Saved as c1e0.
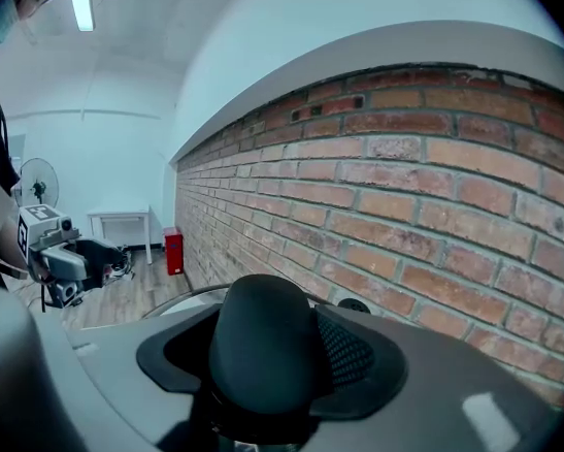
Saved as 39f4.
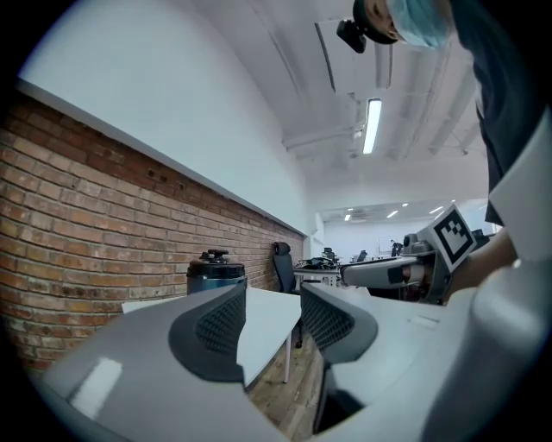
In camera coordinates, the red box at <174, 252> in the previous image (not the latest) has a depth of 158.7 centimeters.
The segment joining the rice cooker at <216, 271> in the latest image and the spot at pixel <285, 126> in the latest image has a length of 251.9 centimeters.
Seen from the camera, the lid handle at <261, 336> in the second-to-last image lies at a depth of 7.4 centimeters.
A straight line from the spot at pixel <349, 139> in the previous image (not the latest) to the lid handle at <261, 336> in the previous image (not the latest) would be 39.4 centimeters long.
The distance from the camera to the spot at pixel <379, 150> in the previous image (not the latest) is 27.8 centimeters.
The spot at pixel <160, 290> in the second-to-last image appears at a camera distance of 130.7 centimeters.
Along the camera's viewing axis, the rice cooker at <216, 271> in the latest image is 44.3 centimeters out.
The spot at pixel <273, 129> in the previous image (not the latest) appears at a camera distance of 49.5 centimeters.
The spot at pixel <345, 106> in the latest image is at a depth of 153.0 centimeters.
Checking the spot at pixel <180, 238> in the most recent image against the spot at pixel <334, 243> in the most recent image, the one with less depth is the spot at pixel <180, 238> in the most recent image.
